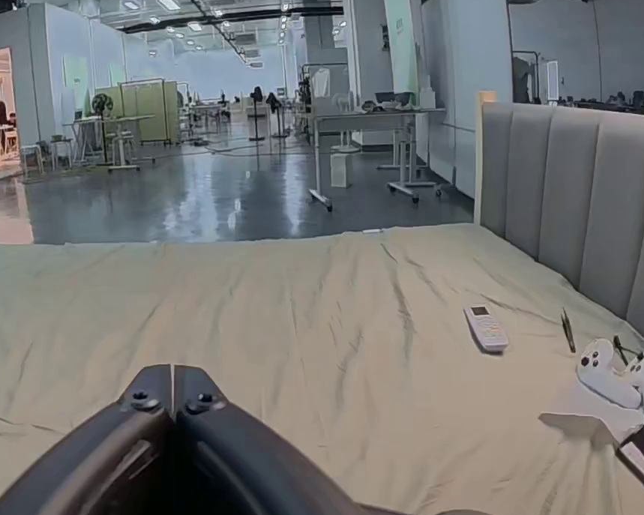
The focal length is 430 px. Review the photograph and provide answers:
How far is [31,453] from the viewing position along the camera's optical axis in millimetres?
401

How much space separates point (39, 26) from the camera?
528.8 centimetres

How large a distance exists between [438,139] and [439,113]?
26.2 cm

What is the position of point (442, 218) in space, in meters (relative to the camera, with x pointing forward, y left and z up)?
(3.080, -0.887, 0.254)

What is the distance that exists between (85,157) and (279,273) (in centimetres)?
626.1

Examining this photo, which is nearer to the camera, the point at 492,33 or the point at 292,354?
the point at 292,354

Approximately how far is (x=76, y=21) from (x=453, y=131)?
6.696 metres

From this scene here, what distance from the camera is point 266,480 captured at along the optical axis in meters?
0.072

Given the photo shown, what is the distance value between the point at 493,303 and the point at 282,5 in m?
8.007

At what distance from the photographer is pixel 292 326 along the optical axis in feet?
2.486

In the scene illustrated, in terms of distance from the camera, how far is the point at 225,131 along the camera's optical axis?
23.436ft

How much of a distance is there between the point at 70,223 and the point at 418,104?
3227 mm

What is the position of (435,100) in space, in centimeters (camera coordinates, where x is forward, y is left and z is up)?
(400.6, -119.7, 146.7)

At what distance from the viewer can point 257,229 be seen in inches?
116.77

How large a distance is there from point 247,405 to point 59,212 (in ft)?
11.984

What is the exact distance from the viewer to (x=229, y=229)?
2.968 metres

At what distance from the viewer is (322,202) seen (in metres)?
3.400

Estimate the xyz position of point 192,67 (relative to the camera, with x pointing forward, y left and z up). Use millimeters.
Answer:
(6867, 2205, 3416)

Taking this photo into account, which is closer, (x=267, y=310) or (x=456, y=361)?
(x=456, y=361)

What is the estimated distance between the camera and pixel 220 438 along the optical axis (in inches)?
3.25

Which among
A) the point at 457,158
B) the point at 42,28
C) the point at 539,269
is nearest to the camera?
the point at 539,269

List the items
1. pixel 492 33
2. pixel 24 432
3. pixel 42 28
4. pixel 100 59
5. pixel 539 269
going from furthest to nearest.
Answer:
1. pixel 100 59
2. pixel 42 28
3. pixel 492 33
4. pixel 539 269
5. pixel 24 432

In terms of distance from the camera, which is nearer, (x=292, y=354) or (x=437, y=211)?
(x=292, y=354)
